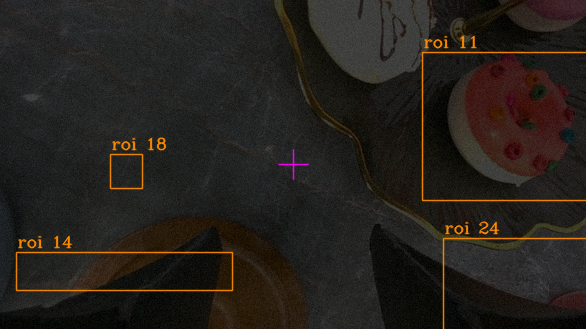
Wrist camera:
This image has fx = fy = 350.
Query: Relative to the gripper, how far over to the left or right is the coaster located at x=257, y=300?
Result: 1.9 centimeters left
